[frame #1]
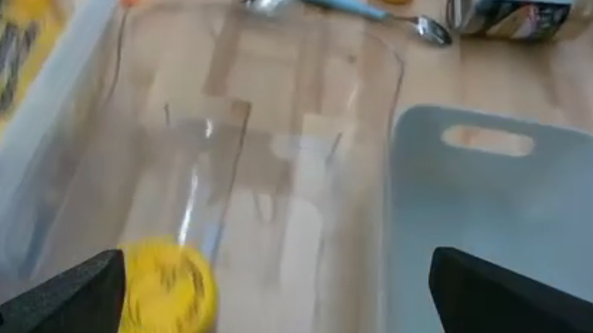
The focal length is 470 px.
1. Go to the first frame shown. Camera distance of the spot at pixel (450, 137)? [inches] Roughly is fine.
13in.
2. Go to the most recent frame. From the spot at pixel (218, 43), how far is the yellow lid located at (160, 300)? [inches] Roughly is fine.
11in.
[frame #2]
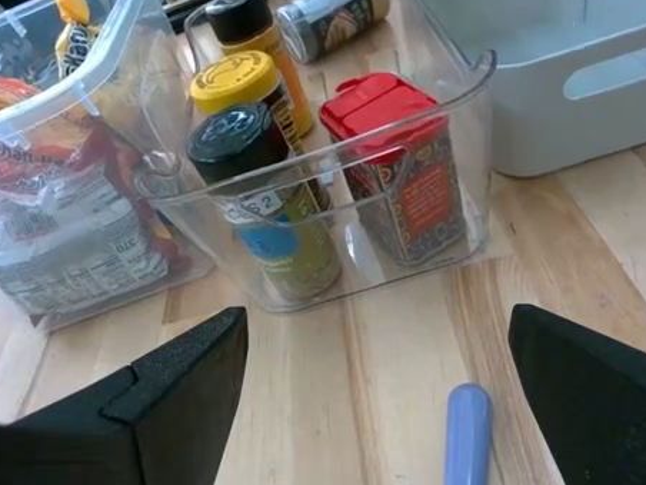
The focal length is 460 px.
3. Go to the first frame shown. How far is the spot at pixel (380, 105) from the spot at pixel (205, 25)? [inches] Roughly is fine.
7in.
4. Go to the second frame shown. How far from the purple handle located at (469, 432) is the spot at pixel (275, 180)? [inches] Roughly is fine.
5in.
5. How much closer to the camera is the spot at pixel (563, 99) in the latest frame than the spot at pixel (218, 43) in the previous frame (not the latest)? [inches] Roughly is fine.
7in.
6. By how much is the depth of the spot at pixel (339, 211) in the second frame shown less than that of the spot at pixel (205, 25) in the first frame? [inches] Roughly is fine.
9in.
